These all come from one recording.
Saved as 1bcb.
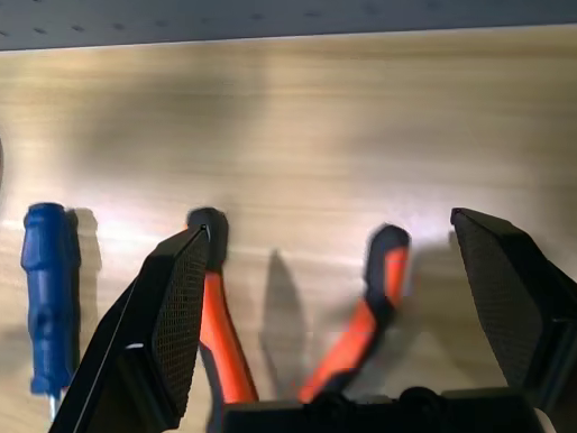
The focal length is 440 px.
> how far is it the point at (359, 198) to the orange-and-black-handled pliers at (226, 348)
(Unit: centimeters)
Just about 8.3 cm.
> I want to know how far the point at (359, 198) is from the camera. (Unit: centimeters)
Around 18.7 cm.
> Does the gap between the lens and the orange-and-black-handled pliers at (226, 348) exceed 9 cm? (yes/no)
Yes.
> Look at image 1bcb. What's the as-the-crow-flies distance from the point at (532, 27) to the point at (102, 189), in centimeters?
~21.2 cm
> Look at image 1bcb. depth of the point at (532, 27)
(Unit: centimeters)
Somewhere near 17.4 cm.
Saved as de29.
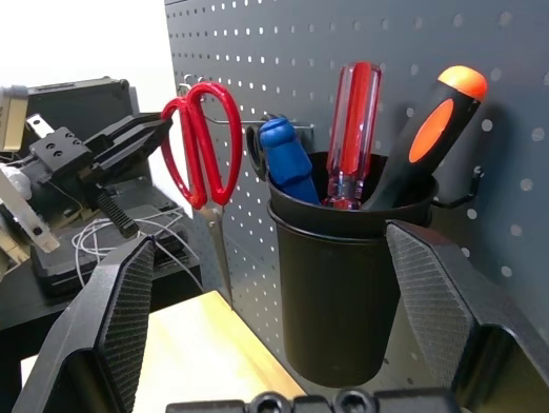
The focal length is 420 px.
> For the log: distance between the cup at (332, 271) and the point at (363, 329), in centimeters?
4.7 cm or so.
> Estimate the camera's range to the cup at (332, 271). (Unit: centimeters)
23.9 cm from the camera.
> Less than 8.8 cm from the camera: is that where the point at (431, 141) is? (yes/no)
No.
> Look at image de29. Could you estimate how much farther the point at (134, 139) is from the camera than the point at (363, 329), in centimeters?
by 6.2 cm
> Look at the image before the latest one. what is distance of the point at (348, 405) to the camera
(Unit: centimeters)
Somewhere near 6.6 cm.
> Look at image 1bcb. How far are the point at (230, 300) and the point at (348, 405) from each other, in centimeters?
That's roughly 13.5 cm.
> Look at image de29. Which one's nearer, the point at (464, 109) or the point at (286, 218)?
The point at (464, 109) is nearer the lens.
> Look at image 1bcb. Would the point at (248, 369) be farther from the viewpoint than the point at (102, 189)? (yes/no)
No.
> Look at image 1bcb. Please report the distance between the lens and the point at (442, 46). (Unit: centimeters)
Roughly 18.5 cm.
